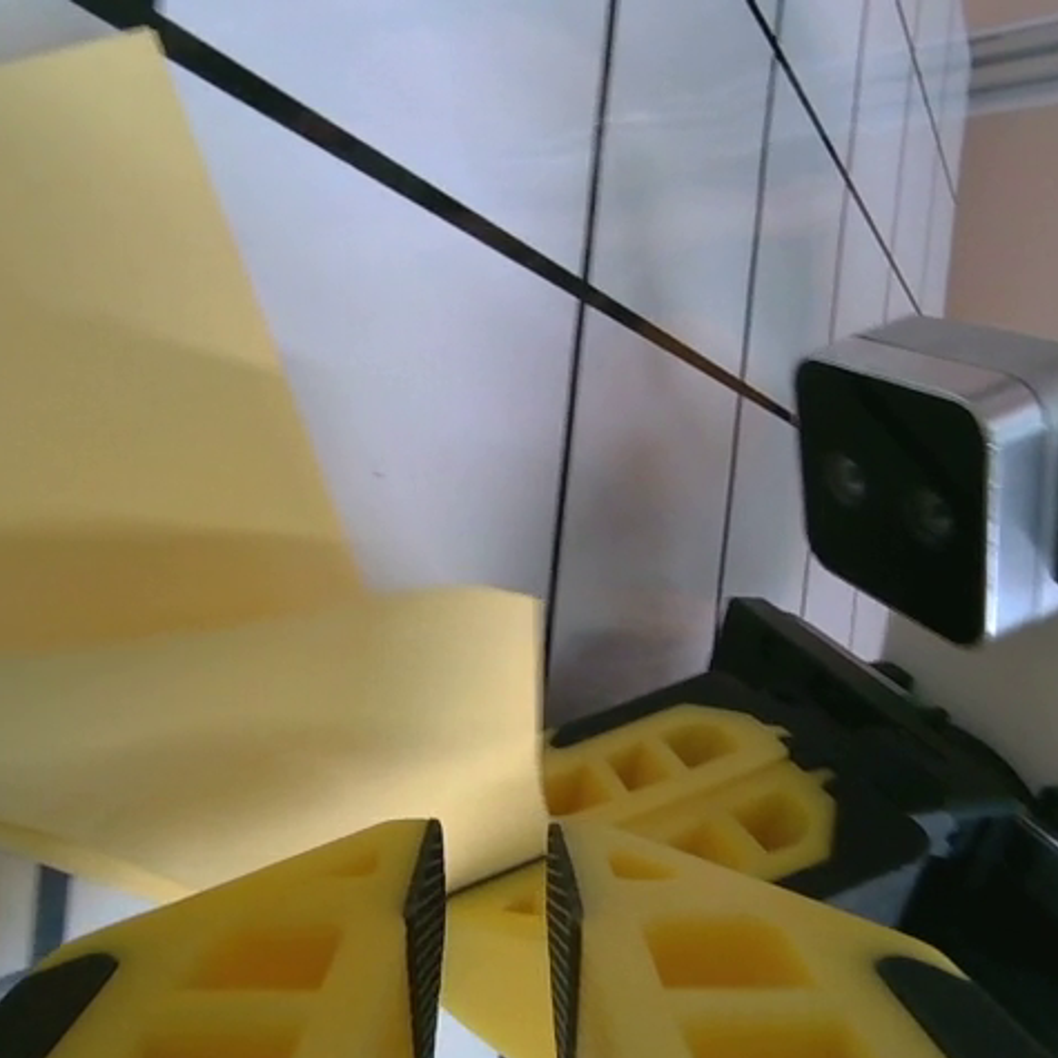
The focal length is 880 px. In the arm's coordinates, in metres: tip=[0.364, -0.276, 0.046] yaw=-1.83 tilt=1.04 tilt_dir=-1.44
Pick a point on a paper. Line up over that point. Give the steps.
Paper: at (45, 444)
Where the gripper would land: (275, 790)
Offset right in the image ≈ -0.025 m
Offset up in the image ≈ 0.044 m
Image right, in the arm's axes = (cos(yaw), sin(yaw)) = (cos(-1.83), sin(-1.83)) = (-0.256, -0.967)
Image up, in the arm's axes = (-sin(yaw), cos(yaw)) = (0.967, -0.256)
Move = offset right · image right + offset up · image up = -0.025 · (-0.256, -0.967) + 0.044 · (0.967, -0.256) = (0.049, 0.013) m
New position = tip + move = (0.364, -0.276) + (0.049, 0.013) = (0.413, -0.263) m
Length of the move = √(0.049² + 0.013²) = 0.051 m
Already lined up (within 0.02 m)? 0.051 ≥ 0.02, so no
